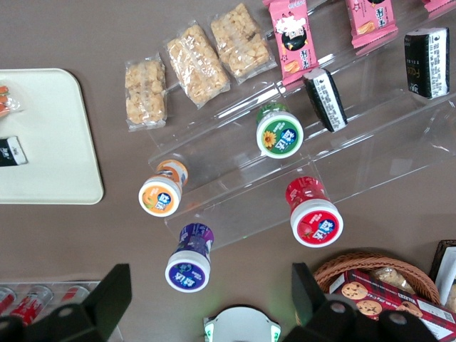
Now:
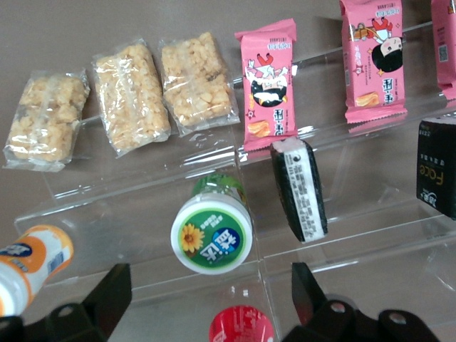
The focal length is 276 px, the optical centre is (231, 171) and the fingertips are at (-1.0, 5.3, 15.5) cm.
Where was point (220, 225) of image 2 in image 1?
[284, 128]
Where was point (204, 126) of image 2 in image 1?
[253, 74]
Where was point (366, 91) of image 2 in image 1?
[364, 22]
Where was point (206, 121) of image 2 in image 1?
[254, 70]
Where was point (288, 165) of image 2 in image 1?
[317, 86]
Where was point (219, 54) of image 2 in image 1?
[252, 18]
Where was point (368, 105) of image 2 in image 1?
[367, 31]
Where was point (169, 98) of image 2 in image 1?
[224, 59]
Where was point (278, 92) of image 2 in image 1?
[301, 38]
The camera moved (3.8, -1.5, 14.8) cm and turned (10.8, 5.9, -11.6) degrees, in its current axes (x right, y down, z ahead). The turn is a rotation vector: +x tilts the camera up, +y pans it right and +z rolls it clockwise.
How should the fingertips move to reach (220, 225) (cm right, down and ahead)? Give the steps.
Same point in image 1: (284, 128)
Lens distortion: small
Without the rotation = (284, 128) rotated by (-10.8, -5.9, 11.6) degrees = (257, 189)
Disparity in x = 257 - 220 = 37 px
Pixels from centre = 257 - 231 = 26 px
Depth = (focal length * move right - pixels from centre * move ahead) / disparity = (276 * 3.8 - 26 * 14.8) / 37 = (1048.8 - 384.8) / 37 = 664 / 37 = 17.9 cm
Right of the camera = (x - centre x) * depth / focal length = (220 - 231) * 17.9 / 276 = -0.7 cm
Down from the camera = (y - centre y) * depth / focal length = (225 - 171) * 17.9 / 276 = 3.5 cm
Offset = (right, down, depth) - fingertips = (-0.7, 3.5, 17.9) - (-1.0, 5.3, 15.5) = (0.3, -1.8, 2.4) cm
Is that point where the fingertips would close? no
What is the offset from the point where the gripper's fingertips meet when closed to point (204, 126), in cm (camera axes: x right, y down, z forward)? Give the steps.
Same point in image 1: (253, 74)
Lens distortion: small
Without the rotation = (253, 74) rotated by (-10.8, -5.9, 11.6) degrees = (237, 133)
Disparity in x = 237 - 204 = 33 px
Pixels from centre = 237 - 231 = 6 px
Depth = (focal length * move right - pixels from centre * move ahead) / disparity = (276 * 3.8 - 6 * 14.8) / 33 = (1048.8 - 88.8) / 33 = 960 / 33 = 29.1 cm
Right of the camera = (x - centre x) * depth / focal length = (204 - 231) * 29.1 / 276 = -2.8 cm
Down from the camera = (y - centre y) * depth / focal length = (126 - 171) * 29.1 / 276 = -4.7 cm
Offset = (right, down, depth) - fingertips = (-2.8, -4.7, 29.1) - (-1.0, 5.3, 15.5) = (-1.8, -10.0, 13.6) cm
Is that point where the fingertips would close? no
